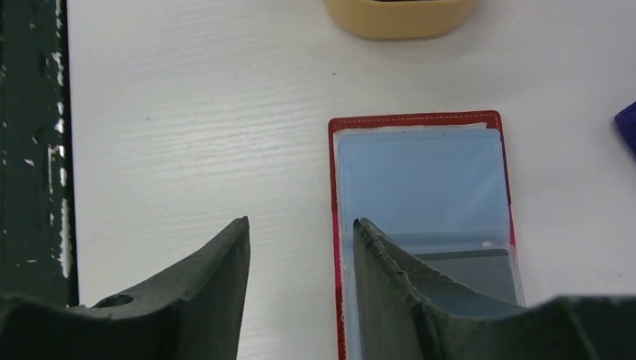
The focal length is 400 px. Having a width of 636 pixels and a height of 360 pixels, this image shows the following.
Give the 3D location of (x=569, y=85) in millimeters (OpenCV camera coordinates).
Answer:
(156, -58, 250)

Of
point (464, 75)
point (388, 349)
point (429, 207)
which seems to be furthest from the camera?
point (464, 75)

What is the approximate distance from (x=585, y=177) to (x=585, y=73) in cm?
6.7

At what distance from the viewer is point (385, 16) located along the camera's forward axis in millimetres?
228

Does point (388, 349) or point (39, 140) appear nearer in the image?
point (388, 349)

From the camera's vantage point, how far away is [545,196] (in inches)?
9.31

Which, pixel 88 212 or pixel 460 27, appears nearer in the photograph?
pixel 88 212

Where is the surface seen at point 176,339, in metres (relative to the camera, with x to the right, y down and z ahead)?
(-0.023, 0.026, 0.064)

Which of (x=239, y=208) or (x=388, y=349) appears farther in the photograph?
(x=239, y=208)

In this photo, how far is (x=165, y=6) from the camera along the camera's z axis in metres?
0.264

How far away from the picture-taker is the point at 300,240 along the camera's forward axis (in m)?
0.232

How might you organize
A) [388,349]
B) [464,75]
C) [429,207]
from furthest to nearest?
[464,75] > [429,207] > [388,349]

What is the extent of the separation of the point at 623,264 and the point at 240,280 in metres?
0.224

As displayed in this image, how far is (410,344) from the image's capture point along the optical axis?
70mm

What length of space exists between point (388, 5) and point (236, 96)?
105mm

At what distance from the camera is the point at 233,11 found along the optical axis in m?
0.262

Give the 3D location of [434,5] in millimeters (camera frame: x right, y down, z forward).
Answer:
(64, -95, 219)

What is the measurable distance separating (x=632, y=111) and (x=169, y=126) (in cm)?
28.0

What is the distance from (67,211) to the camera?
0.774ft

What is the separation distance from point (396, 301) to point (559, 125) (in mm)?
218

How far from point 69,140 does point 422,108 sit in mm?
223

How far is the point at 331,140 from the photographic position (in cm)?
24.2

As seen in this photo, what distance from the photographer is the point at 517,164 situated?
0.788 feet
